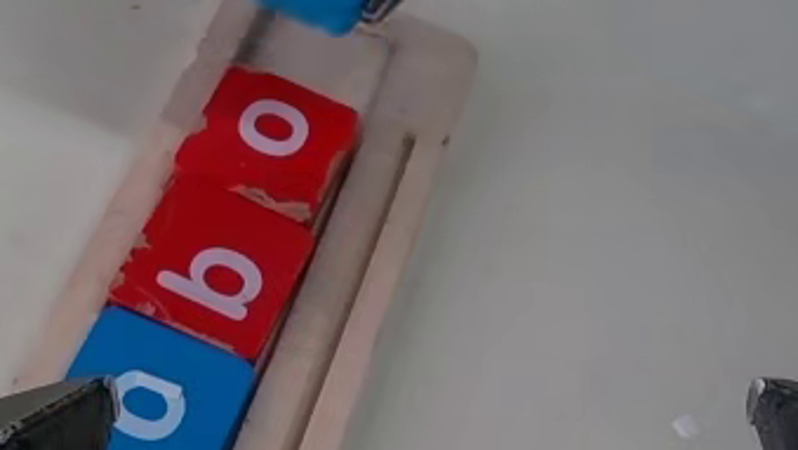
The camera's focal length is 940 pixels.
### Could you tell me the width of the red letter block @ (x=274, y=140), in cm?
3 cm.

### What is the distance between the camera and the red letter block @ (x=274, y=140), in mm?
197 mm.

